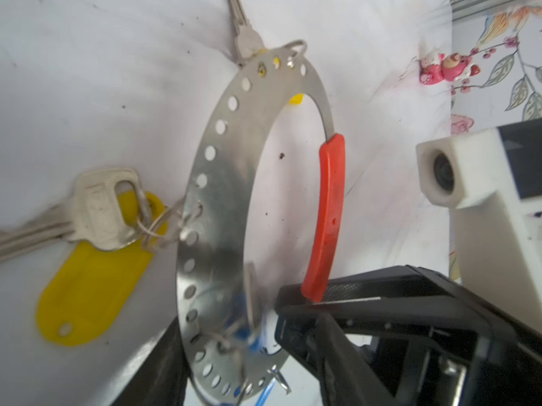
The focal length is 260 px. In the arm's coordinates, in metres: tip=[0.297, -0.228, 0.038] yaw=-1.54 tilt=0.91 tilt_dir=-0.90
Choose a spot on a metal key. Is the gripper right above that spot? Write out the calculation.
Metal key: at (88, 217)
Where the gripper would land: (204, 307)
Gap right in the picture ≈ -0.045 m
Gap up in the picture ≈ 0.039 m
Picture right, in the arm's axes = (cos(yaw), sin(yaw)) = (cos(-1.54), sin(-1.54)) = (0.031, -1.000)
Picture up, in the arm's axes = (-sin(yaw), cos(yaw)) = (1.000, 0.031)
Move = gap right · picture right + gap up · picture up = -0.045 · (0.031, -1.000) + 0.039 · (1.000, 0.031) = (0.038, 0.046) m
Goal = tip + move = (0.297, -0.228) + (0.038, 0.046) = (0.335, -0.182) m
Distance to move = √(0.038² + 0.046²) = 0.060 m
Lined up (within 0.02 m)? 0.060 ≥ 0.02, so no
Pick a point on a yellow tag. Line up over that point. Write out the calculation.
Yellow tag: at (91, 287)
Where the gripper would land: (204, 307)
Gap right in the picture ≈ -0.043 m
Gap up in the picture ≈ 0.019 m
Picture right, in the arm's axes = (cos(yaw), sin(yaw)) = (cos(-1.54), sin(-1.54)) = (0.031, -1.000)
Picture up, in the arm's axes = (-sin(yaw), cos(yaw)) = (1.000, 0.031)
Move = gap right · picture right + gap up · picture up = -0.043 · (0.031, -1.000) + 0.019 · (1.000, 0.031) = (0.018, 0.044) m
Goal = tip + move = (0.297, -0.228) + (0.018, 0.044) = (0.315, -0.184) m
Distance to move = √(0.018² + 0.044²) = 0.048 m
Already lined up (within 0.02 m)? 0.048 ≥ 0.02, so no
